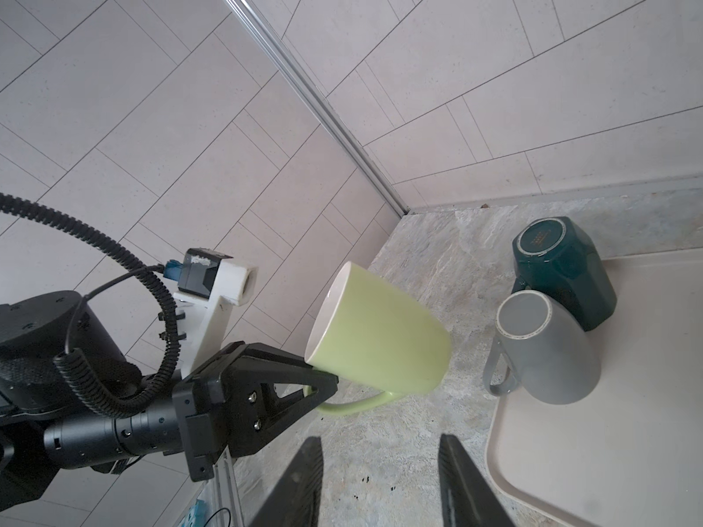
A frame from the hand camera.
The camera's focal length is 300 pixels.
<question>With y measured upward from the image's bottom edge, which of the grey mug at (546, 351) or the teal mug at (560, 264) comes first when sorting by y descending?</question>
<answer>the teal mug</answer>
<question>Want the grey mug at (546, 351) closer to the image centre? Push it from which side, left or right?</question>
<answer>right</answer>
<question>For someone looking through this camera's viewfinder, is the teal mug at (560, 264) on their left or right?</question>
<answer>right</answer>
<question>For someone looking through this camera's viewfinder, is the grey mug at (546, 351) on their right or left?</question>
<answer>right</answer>
